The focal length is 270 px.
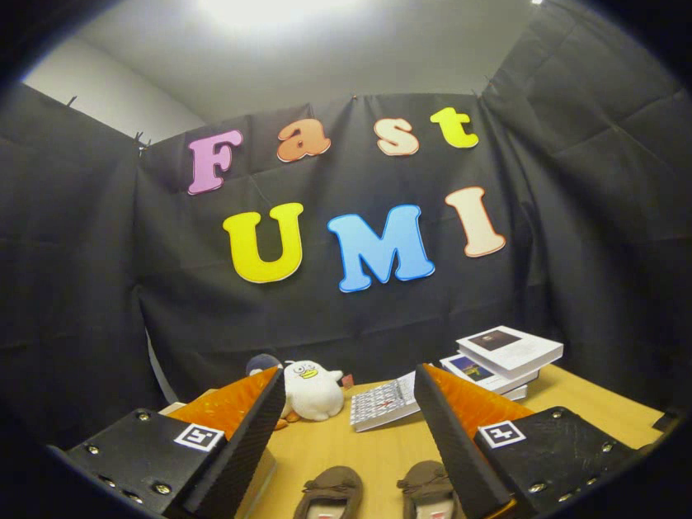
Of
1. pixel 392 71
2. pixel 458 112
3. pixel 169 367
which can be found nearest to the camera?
pixel 169 367

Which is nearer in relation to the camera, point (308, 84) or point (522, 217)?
point (522, 217)

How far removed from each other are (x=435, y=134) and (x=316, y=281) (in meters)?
0.895

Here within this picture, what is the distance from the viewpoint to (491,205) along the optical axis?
37.64 inches

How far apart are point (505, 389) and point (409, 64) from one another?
240.7 centimetres

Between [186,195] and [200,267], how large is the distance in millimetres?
386

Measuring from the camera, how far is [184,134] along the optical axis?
1062 mm

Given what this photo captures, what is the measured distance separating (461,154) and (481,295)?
2.250 feet

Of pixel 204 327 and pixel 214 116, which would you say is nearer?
pixel 204 327

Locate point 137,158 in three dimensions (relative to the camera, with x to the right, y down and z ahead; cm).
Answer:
(-107.1, -59.6, 98.2)

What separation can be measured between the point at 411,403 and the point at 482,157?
1109mm

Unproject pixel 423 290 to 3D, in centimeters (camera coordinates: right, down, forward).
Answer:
(27.8, 12.5, 93.7)

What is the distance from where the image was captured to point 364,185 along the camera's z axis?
1014mm

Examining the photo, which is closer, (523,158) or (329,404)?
(329,404)

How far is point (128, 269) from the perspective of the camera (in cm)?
89.4

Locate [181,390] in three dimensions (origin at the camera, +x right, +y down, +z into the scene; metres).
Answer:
(-0.738, 0.663, 0.901)

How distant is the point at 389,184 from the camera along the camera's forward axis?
100.9cm

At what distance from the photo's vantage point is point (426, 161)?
102.0 centimetres

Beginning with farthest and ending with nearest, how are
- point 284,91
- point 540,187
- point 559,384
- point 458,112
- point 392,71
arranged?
point 284,91 > point 392,71 > point 458,112 > point 540,187 > point 559,384

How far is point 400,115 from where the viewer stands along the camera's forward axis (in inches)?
42.03

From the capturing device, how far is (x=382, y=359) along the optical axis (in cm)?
90.6

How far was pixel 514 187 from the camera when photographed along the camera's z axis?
946mm

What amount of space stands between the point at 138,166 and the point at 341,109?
3.509ft
